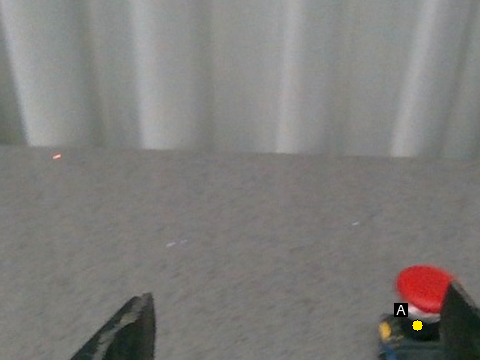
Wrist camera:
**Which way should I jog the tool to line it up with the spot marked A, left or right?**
Right, as far as I can tell.

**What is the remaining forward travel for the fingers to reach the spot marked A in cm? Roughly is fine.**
It's 14 centimeters.

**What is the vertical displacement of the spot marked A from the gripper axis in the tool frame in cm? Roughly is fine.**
Offset is 14 centimeters down.

